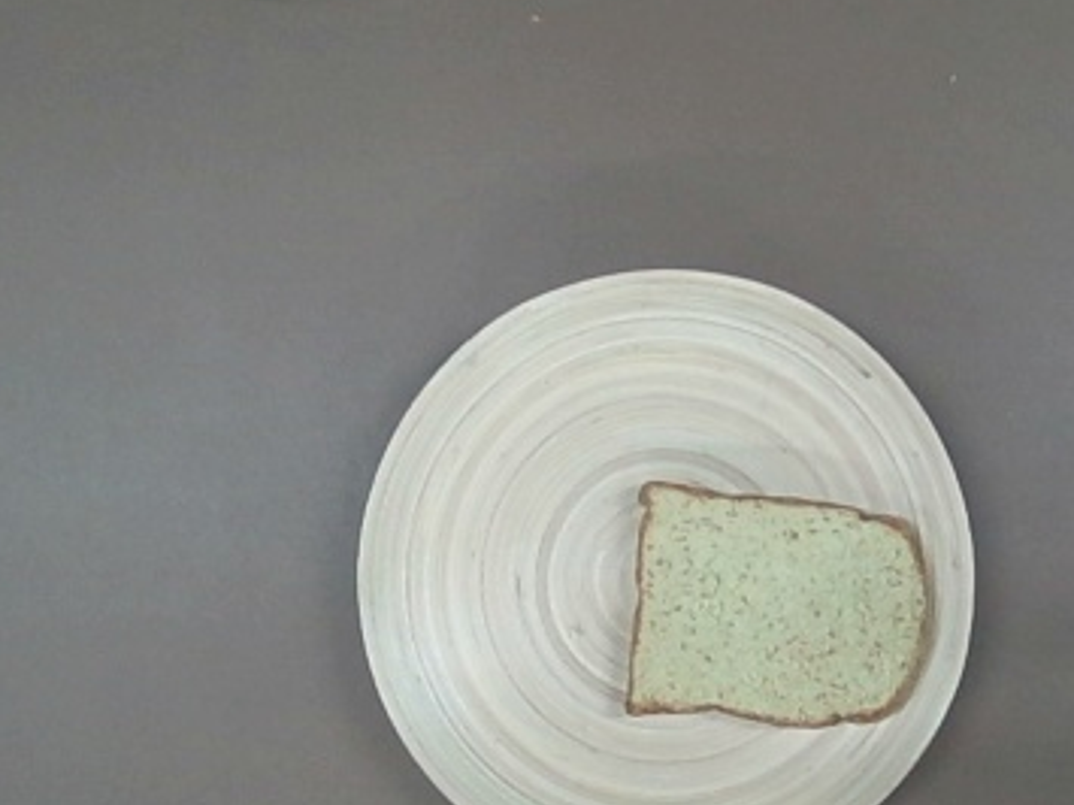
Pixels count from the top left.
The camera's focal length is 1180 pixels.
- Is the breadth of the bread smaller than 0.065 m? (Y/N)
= N.
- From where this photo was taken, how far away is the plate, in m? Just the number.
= 0.599
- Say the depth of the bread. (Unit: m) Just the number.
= 0.577
